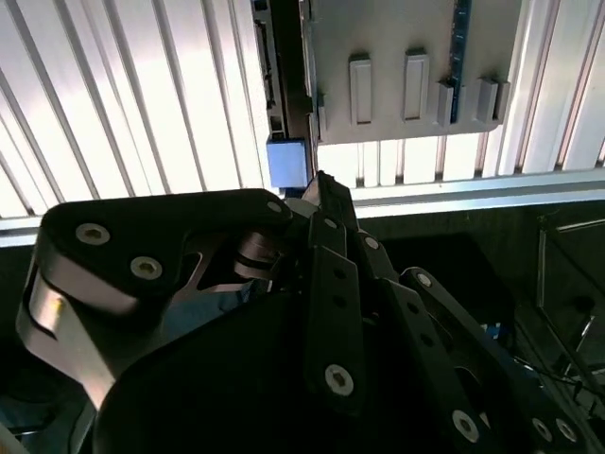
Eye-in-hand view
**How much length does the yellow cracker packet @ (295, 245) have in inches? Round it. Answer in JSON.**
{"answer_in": null}

**holder visible? Answer in JSON.**
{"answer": true}

